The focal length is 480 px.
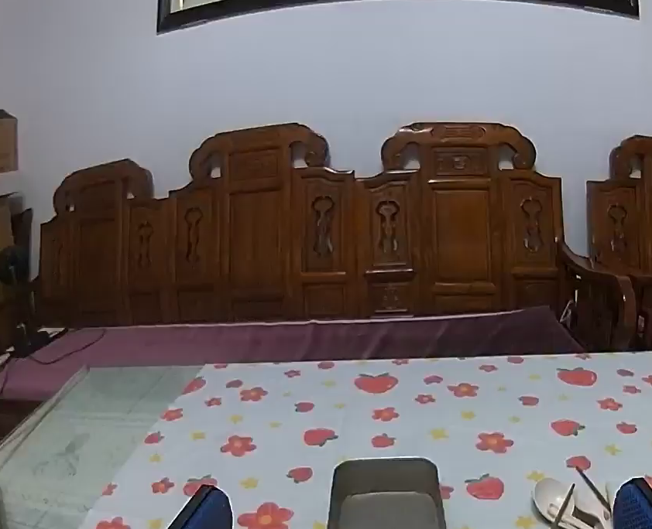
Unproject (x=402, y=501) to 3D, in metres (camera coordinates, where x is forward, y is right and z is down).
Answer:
(0.519, 0.086, 0.285)

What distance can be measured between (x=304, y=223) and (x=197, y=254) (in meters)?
0.415

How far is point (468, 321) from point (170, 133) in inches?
51.64

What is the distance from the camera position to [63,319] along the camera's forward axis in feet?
5.990

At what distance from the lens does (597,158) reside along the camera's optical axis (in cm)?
147.6

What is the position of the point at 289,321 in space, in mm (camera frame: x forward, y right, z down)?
(1585, -124, 187)

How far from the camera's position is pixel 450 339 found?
1.307 m

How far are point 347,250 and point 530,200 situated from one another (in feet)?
2.110

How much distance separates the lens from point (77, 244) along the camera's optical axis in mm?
1827

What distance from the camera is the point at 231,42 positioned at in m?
1.654

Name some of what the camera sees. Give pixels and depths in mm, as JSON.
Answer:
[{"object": "purple cushion", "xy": [308, 340], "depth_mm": 1408}, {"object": "worktop", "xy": [36, 490], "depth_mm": 594}]

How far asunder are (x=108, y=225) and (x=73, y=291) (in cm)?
31.8

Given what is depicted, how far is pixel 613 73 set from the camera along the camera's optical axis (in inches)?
55.40

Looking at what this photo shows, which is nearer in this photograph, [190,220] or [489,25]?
[489,25]

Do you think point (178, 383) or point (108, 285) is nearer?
point (178, 383)

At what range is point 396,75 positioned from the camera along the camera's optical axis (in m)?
1.572

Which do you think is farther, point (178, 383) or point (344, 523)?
point (178, 383)

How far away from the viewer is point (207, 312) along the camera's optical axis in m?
1.696
